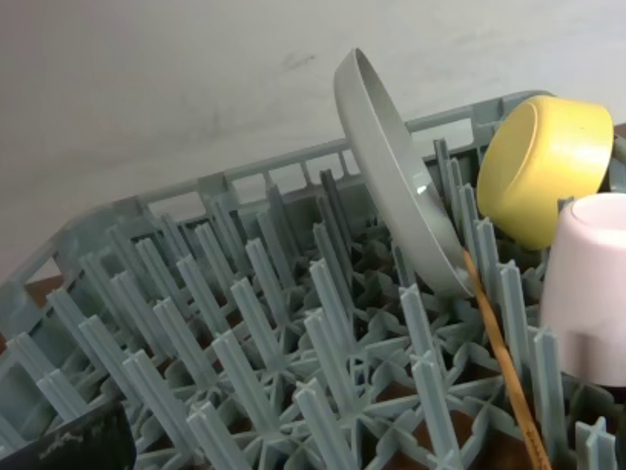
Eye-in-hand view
> Please estimate how far point 477,134 lies from point 191,198. In inches, please. Just the number.
11.9
> Find the depth of point 477,134. In inches, please. Just the number.
18.7
> Distance of point 382,363 from the lens? In inches, please. Just the number.
12.5
